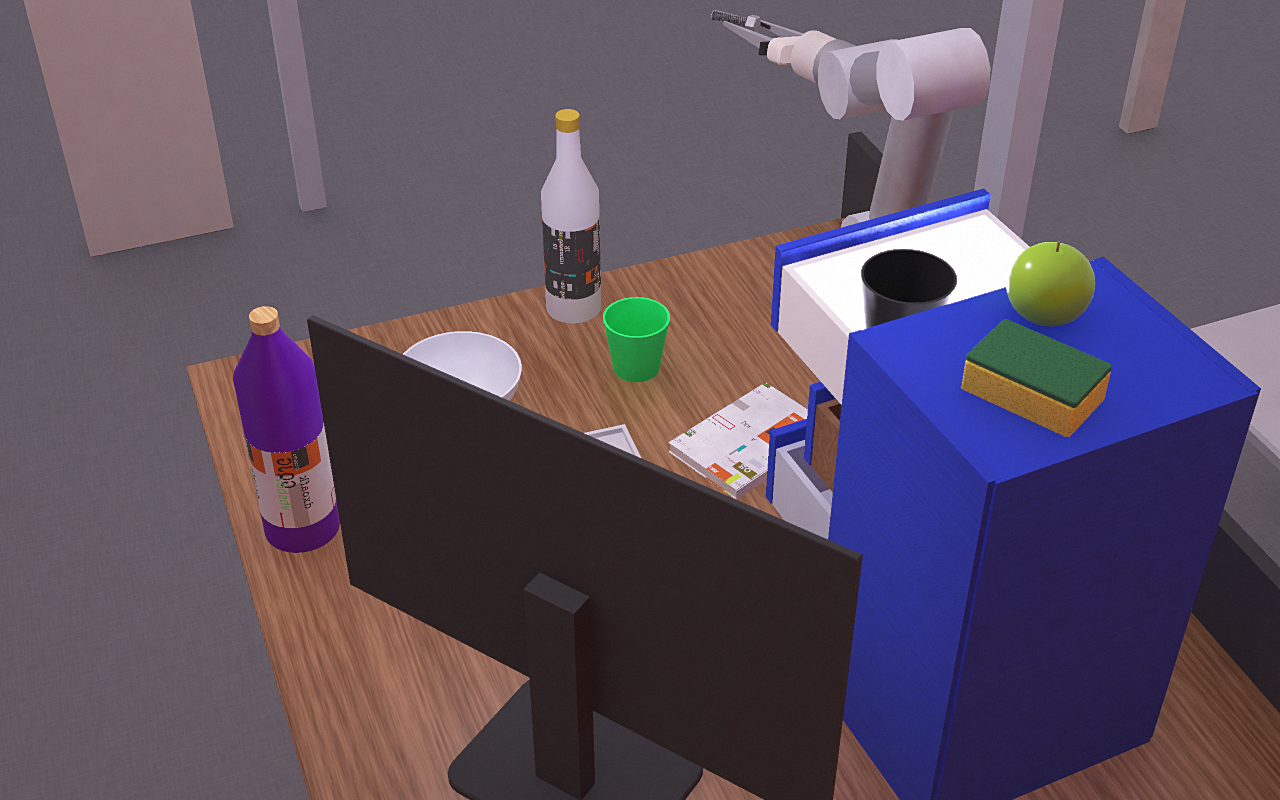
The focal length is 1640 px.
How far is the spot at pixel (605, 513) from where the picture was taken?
1.4 m
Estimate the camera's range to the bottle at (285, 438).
1.8 m
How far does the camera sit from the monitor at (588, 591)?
1.5 m
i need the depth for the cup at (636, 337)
2.1 m
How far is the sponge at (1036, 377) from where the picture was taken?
1.3 m
